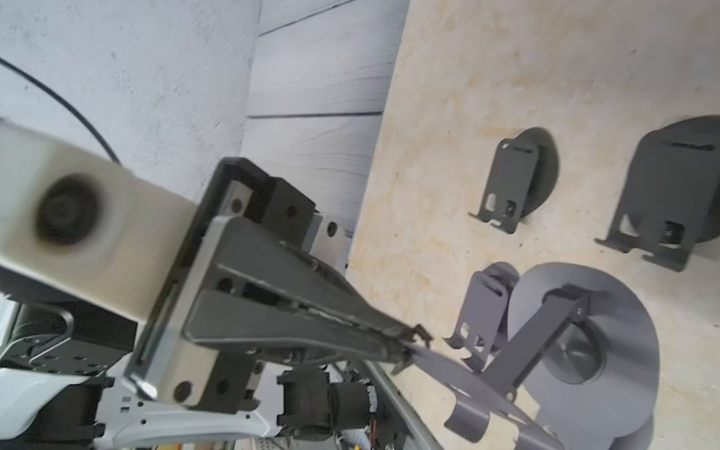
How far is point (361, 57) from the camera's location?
750mm

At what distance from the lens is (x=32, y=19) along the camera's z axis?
0.61 m

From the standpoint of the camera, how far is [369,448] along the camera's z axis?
56.8 centimetres

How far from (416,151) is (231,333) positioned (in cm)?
49.3

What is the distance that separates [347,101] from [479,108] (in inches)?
13.32

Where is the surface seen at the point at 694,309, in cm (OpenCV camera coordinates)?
(21.8, 5.1, 24.3)

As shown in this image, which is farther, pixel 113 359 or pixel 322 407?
pixel 322 407

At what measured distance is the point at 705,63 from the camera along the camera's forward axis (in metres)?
0.26

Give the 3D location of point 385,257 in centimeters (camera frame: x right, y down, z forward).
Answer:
(4.3, 4.9, 63.0)

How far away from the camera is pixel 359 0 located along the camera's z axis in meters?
0.73

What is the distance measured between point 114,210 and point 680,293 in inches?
12.48

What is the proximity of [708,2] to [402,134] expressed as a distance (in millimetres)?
414

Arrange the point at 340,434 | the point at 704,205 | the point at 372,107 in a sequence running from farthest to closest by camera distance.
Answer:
the point at 372,107 → the point at 340,434 → the point at 704,205

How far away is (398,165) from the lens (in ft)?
2.09

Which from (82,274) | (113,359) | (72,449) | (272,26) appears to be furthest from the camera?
(272,26)

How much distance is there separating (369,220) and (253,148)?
234mm

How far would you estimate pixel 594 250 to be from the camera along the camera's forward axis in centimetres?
31.5

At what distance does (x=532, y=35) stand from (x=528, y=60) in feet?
0.08

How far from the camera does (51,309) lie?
0.733 feet

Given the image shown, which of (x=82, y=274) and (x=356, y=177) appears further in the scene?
(x=356, y=177)

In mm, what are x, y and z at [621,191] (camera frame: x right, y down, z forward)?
(195, -23, 286)

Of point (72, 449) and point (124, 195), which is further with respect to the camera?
point (72, 449)

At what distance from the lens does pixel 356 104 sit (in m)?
0.77
